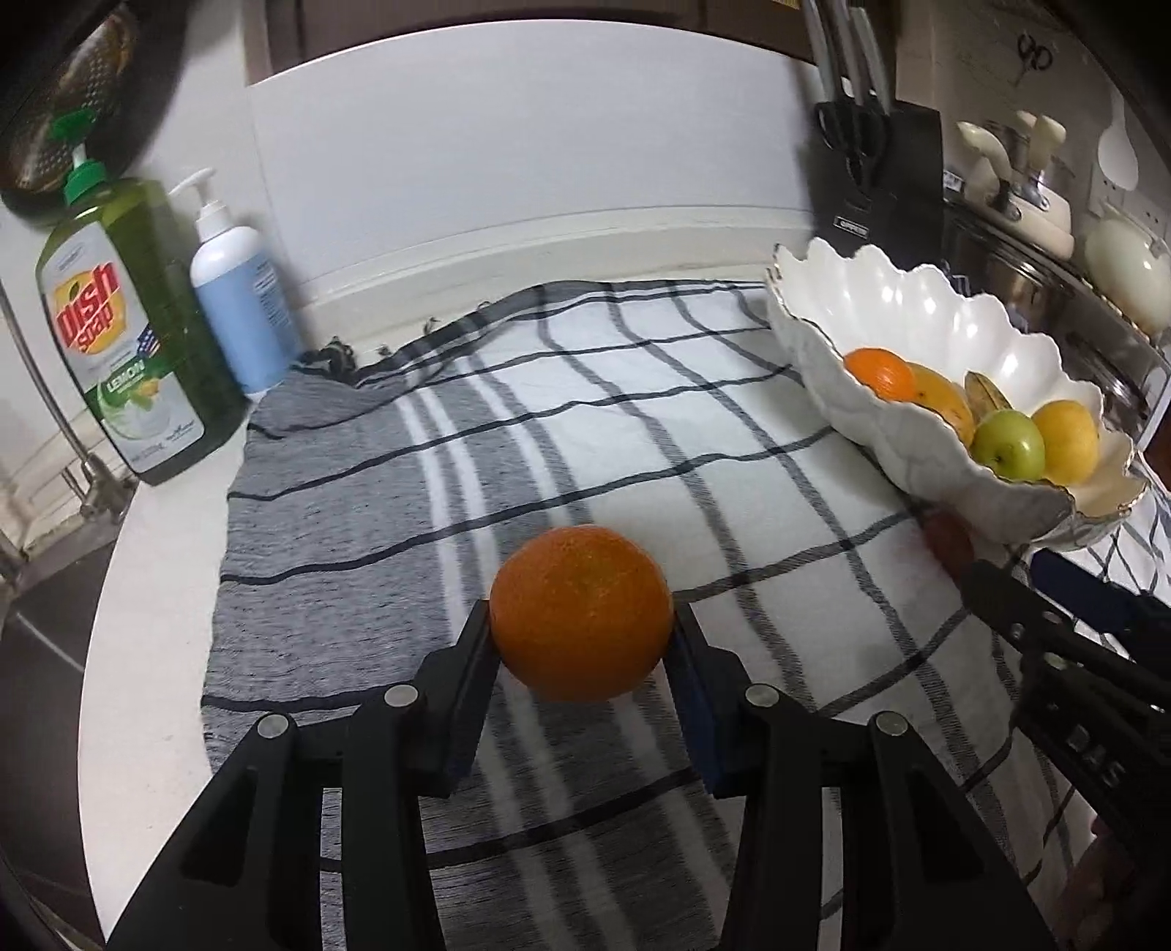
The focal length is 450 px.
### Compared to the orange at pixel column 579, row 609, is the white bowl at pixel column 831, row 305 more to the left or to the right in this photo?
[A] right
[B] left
A

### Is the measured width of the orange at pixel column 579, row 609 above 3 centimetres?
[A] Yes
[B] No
A

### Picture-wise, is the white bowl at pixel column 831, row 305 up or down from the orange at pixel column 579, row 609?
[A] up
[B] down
A

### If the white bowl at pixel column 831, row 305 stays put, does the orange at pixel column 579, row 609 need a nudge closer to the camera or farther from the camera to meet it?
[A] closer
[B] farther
B

